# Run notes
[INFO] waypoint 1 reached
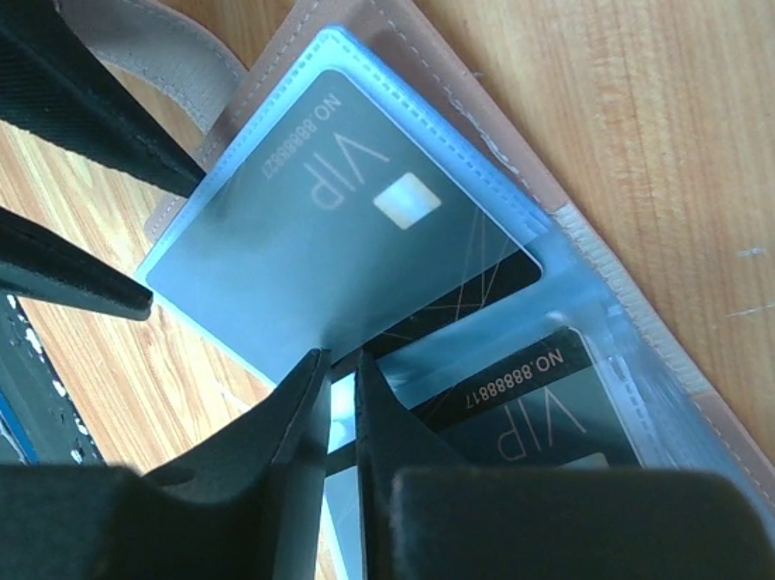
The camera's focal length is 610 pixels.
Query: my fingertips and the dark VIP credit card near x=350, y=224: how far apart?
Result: 4.1 cm
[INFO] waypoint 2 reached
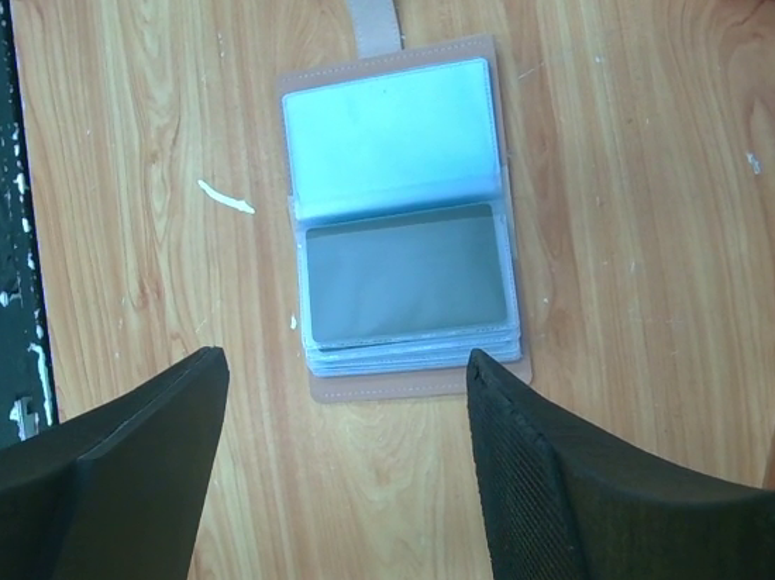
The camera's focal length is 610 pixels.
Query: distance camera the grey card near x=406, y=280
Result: 26.8 cm
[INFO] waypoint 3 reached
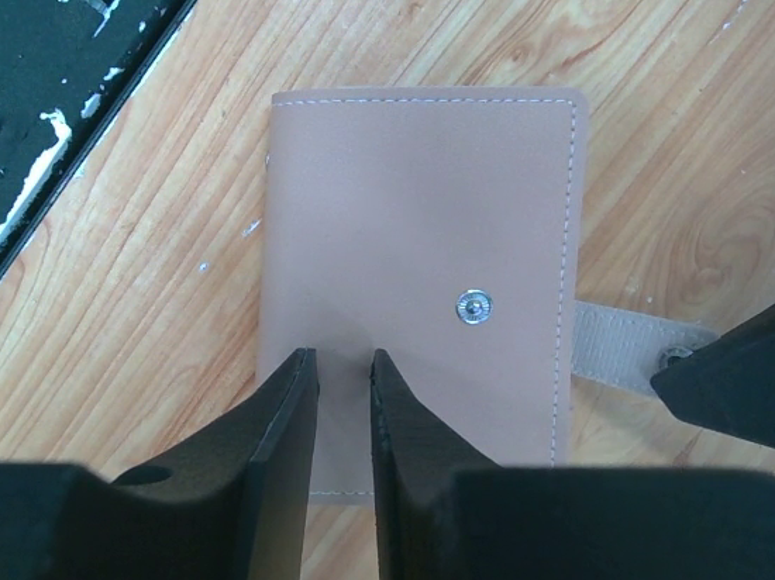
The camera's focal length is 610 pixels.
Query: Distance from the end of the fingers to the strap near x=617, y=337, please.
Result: 7.8 cm
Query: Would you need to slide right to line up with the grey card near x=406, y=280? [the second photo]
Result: Yes
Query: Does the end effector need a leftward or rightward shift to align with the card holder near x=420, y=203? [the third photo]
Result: Right
